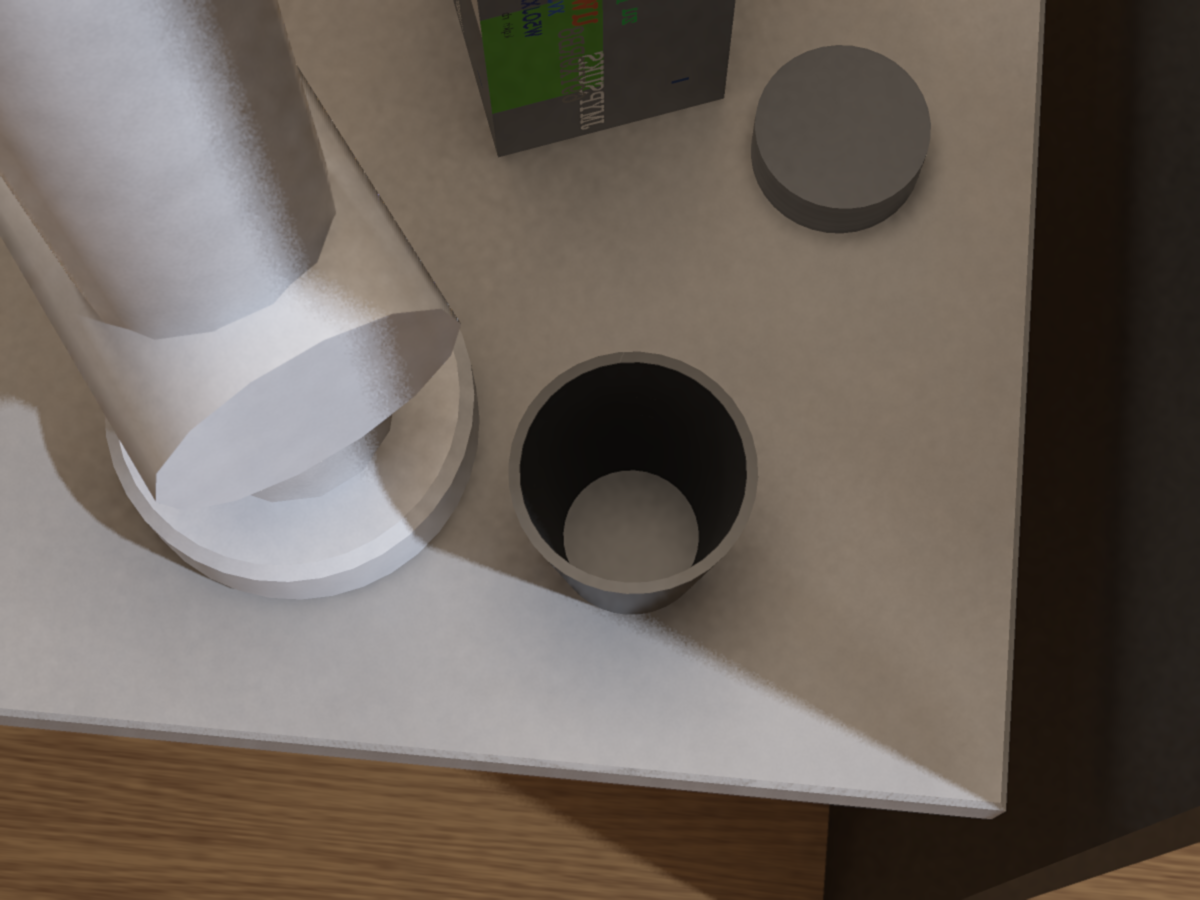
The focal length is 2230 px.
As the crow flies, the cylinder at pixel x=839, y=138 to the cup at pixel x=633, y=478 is 123 millimetres.
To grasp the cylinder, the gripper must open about 54 millimetres.
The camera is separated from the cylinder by 689 millimetres.
